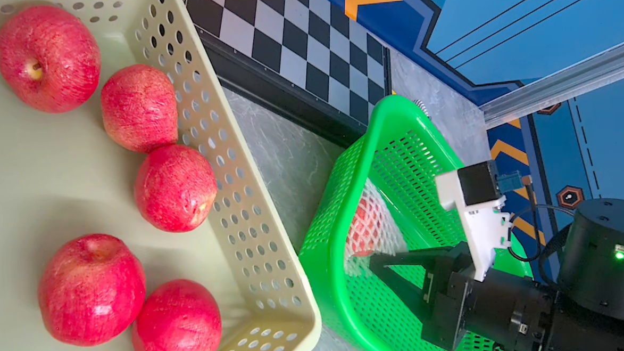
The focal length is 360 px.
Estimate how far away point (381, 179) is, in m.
0.48
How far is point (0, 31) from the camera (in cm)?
22.4
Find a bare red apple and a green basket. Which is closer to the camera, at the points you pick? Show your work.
Bare red apple: pixel (138, 93), depth ≈ 24.8 cm
Green basket: pixel (401, 153), depth ≈ 44.8 cm
Depths: 24.8 < 44.8
Answer: bare red apple
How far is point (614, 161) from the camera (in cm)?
66.8
